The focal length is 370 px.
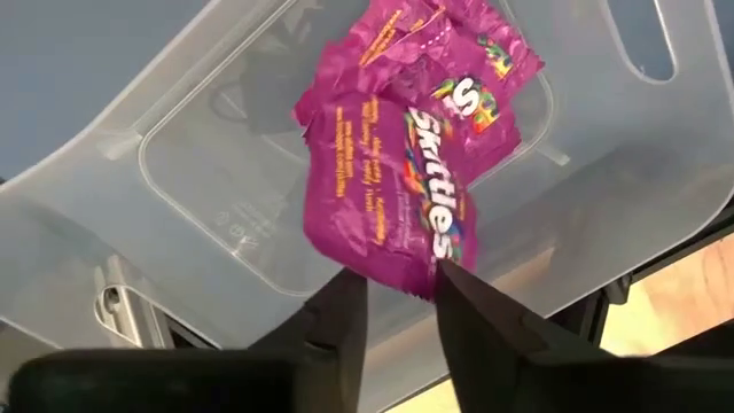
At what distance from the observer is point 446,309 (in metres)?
0.092

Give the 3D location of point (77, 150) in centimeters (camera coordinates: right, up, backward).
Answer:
(-13.1, 2.5, -16.4)

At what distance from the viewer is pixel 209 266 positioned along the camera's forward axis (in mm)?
199

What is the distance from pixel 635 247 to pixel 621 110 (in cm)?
8.4

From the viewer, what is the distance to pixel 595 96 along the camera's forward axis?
17.5cm

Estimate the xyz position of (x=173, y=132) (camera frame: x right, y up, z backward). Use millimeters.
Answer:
(-87, 33, -163)

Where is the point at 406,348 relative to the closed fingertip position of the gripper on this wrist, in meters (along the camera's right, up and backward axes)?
(0.010, -0.063, -0.105)

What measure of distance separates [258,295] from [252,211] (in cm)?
5.4

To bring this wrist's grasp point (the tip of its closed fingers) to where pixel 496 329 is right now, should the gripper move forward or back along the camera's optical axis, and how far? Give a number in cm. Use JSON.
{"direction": "back", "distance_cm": 4.3}

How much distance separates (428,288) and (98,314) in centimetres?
18.2

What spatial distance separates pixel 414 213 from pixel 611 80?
14.1cm

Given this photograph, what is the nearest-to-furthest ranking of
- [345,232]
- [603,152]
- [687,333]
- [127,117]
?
[345,232]
[127,117]
[603,152]
[687,333]

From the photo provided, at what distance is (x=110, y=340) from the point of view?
0.608ft

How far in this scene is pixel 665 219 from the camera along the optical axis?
125 mm

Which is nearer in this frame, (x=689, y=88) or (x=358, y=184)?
(x=358, y=184)

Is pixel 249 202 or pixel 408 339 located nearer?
pixel 249 202

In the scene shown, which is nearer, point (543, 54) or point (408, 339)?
point (543, 54)

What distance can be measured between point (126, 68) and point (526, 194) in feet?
0.634

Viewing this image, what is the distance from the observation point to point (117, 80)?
0.152 m

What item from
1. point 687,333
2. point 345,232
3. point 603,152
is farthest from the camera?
point 687,333

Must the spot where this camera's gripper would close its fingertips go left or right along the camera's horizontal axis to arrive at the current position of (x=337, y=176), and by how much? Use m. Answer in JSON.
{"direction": "left", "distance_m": 0.019}

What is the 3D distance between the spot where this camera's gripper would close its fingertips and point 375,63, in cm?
6.2

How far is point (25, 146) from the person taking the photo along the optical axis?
16.1 cm

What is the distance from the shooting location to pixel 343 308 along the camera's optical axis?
7.3 cm

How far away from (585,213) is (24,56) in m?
0.238

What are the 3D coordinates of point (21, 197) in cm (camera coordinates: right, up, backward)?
(-16.4, 0.5, -17.2)

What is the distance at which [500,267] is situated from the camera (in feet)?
0.566
